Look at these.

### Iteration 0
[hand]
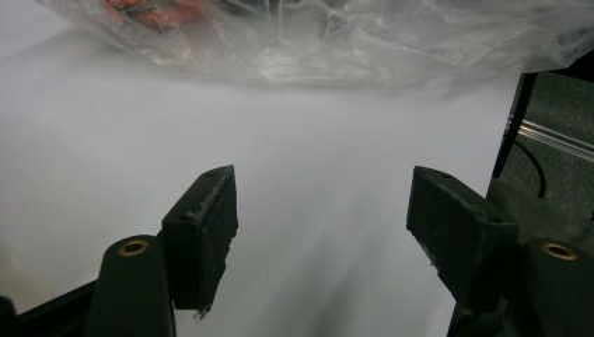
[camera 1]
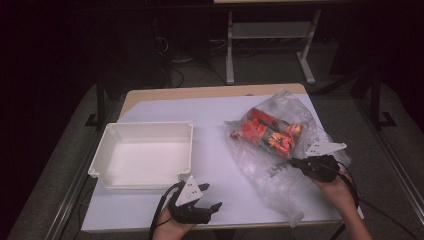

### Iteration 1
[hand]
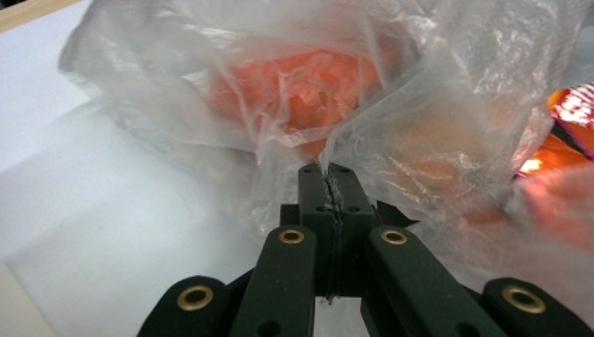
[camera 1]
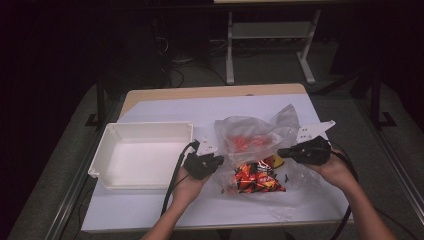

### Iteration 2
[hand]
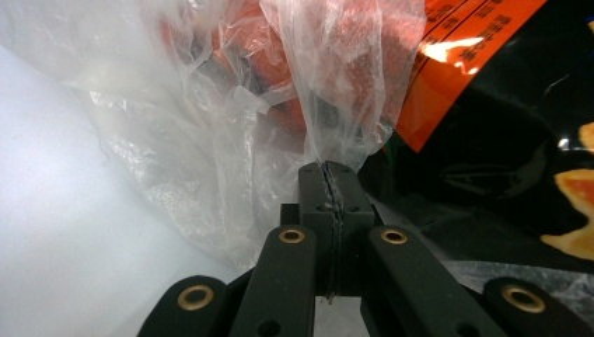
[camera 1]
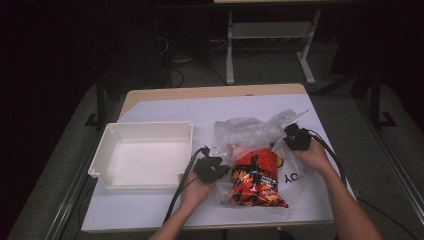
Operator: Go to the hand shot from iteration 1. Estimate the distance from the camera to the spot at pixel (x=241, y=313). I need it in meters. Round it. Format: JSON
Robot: {"estimate_m": 0.05}
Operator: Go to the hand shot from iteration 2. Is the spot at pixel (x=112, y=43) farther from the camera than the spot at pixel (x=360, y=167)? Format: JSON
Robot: {"estimate": true}
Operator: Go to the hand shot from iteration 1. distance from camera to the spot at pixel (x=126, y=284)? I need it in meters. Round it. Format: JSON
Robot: {"estimate_m": 0.16}
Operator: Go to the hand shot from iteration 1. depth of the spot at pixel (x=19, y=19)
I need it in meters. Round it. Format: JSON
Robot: {"estimate_m": 0.31}
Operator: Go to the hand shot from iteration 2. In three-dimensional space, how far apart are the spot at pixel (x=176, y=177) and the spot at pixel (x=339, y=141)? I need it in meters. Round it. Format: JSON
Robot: {"estimate_m": 0.06}
